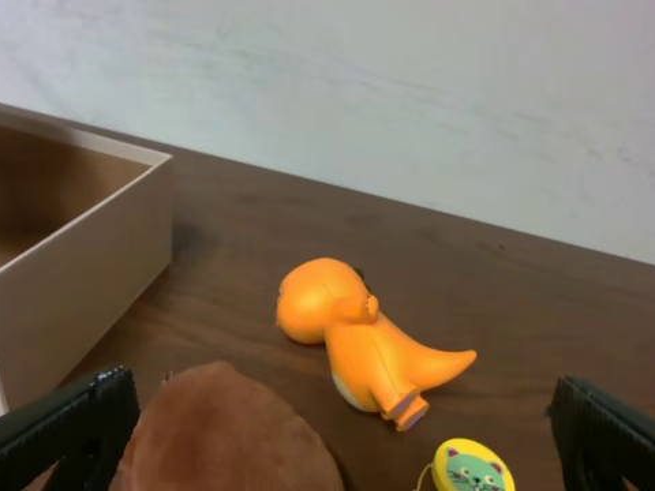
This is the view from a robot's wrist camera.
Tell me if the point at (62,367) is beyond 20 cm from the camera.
Yes.
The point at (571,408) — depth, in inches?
3.4 in.
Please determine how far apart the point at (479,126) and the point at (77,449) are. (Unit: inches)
22.5 in.
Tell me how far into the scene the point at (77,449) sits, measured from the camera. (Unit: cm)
7.9 cm.
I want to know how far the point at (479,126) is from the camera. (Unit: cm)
56.1 cm.
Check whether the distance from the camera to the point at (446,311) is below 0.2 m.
No.
